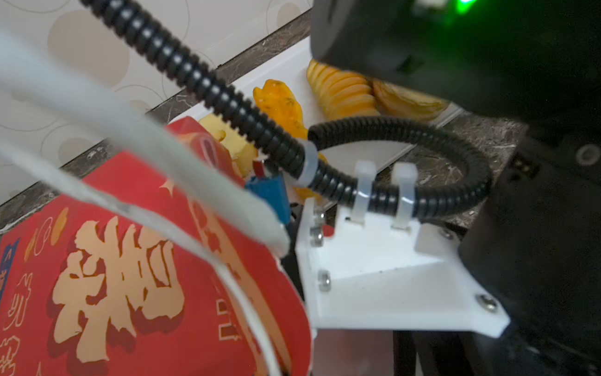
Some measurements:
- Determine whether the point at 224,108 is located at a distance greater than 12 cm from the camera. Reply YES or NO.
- NO
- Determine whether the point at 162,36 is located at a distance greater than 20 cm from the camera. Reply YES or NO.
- NO
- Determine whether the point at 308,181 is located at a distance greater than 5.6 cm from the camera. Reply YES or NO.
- YES
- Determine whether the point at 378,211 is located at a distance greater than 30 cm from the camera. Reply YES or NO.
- NO
